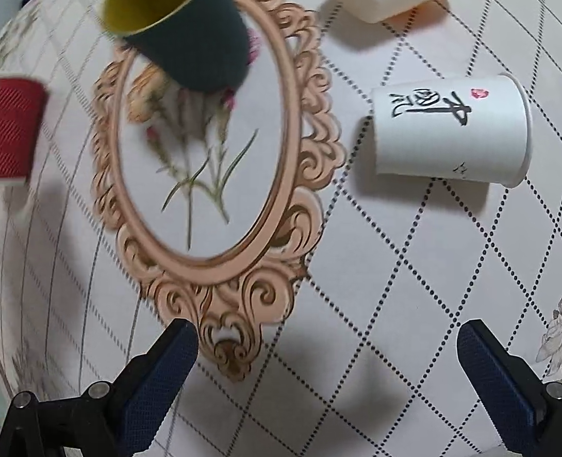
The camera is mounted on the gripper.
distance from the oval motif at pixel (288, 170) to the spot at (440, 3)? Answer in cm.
My estimate is 20 cm.

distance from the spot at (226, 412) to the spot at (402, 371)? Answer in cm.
My estimate is 15 cm.

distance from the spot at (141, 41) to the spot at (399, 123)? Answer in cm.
My estimate is 15 cm.

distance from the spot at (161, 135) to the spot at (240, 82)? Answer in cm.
My estimate is 8 cm.

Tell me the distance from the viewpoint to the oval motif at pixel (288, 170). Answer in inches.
About 9 in.

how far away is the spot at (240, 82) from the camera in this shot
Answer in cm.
The depth is 23 cm.

